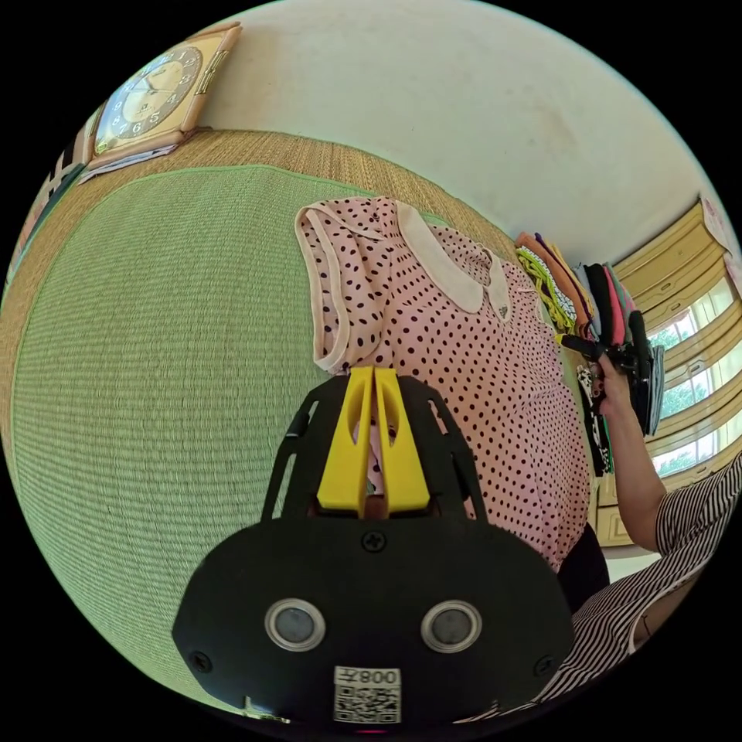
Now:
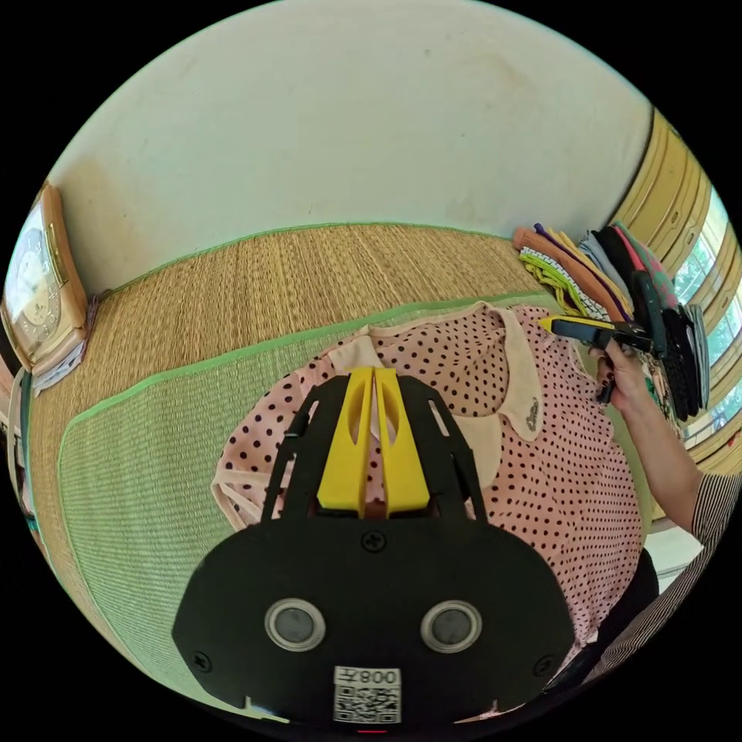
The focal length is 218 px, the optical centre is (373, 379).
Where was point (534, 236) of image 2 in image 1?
[532, 241]
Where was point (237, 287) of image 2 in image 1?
[333, 160]
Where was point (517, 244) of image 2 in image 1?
[518, 243]
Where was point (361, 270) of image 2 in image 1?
[412, 192]
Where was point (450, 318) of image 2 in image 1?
[460, 237]
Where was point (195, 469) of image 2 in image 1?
[281, 207]
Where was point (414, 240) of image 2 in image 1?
[447, 199]
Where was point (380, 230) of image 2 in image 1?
[427, 184]
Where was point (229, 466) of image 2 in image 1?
[323, 204]
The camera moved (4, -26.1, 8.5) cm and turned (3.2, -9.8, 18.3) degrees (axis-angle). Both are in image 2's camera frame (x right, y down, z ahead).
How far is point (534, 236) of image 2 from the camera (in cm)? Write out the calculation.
Match in image 1: (532, 241)
Lens distortion: too large to triangulate
Depth ≈ 45.0 cm
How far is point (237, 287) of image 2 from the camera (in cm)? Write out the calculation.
Match in image 1: (333, 160)
Lens distortion: too large to triangulate
Depth ≈ 27.4 cm
